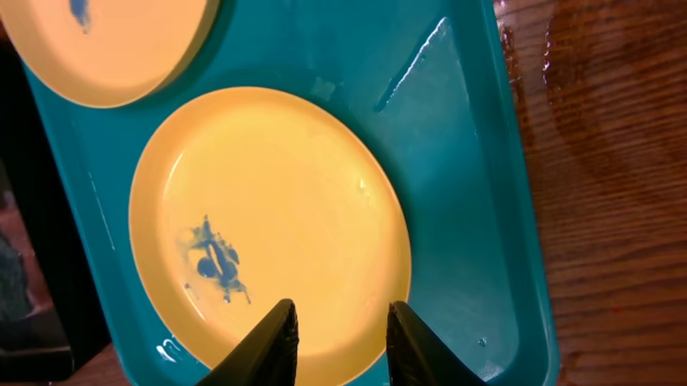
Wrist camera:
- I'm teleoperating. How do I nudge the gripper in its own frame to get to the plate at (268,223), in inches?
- It's 1.8 in left, 1.5 in down and 4.6 in forward.
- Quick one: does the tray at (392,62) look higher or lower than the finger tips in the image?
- In the image, the tray at (392,62) appears higher than the finger tips.
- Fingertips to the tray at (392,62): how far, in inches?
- 5.3 in from the fingertips.
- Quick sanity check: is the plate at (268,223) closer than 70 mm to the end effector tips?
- no
